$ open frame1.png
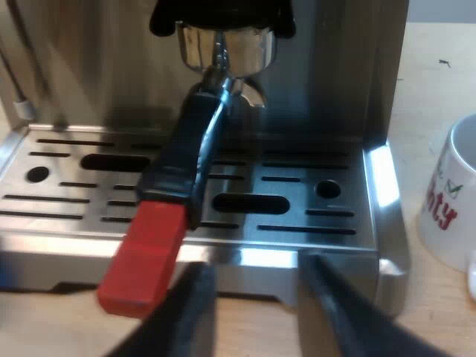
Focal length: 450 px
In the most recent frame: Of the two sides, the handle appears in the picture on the left.
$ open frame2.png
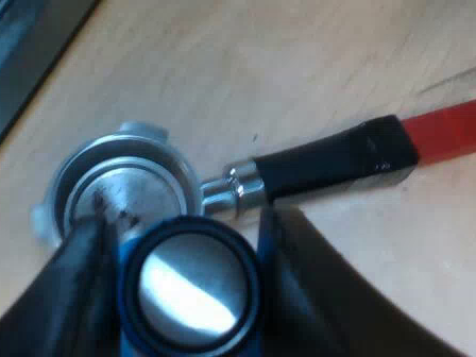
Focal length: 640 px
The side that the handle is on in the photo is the right.
